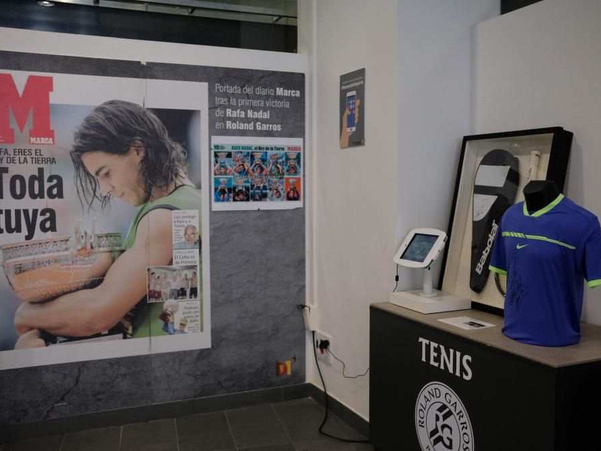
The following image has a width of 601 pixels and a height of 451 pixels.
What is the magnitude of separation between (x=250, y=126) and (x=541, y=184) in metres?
1.93

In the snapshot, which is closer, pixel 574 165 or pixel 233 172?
pixel 574 165

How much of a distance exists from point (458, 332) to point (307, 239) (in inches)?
63.7

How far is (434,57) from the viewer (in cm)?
286

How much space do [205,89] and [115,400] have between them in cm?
193

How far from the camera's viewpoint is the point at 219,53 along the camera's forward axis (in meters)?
3.45

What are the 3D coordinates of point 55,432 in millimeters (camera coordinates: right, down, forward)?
(-1394, 1178, 3193)

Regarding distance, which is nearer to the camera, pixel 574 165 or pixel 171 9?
pixel 574 165

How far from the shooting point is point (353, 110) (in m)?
3.18

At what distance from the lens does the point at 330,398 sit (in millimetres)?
3516

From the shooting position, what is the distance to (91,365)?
10.7 feet

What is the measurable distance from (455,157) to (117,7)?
7.17 feet

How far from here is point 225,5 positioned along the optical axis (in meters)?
3.61

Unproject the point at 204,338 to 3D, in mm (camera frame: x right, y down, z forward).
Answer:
(-596, 700, 3481)

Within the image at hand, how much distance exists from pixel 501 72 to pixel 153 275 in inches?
87.5

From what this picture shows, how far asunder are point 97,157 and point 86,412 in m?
1.48

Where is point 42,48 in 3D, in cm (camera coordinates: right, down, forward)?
(-143, -98, 309)

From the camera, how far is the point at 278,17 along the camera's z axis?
12.3 ft

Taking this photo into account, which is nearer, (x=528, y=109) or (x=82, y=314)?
(x=528, y=109)

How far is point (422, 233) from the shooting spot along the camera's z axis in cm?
274

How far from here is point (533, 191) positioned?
2.10 meters
